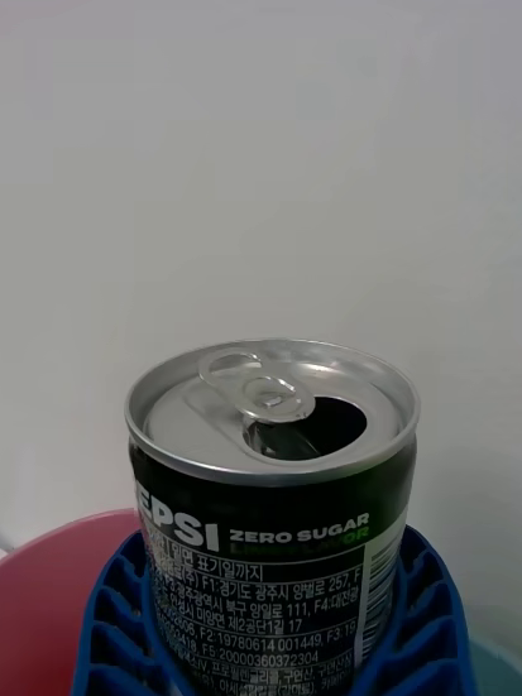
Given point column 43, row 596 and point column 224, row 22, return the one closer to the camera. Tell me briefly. Point column 224, row 22 is in front.
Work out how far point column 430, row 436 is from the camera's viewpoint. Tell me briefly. Estimated at 0.190 metres.
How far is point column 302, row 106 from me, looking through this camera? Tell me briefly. Somewhere near 0.174 metres.
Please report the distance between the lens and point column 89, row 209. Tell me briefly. I'd say 0.270 metres.
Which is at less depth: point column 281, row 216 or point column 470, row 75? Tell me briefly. Point column 470, row 75 sits closer.
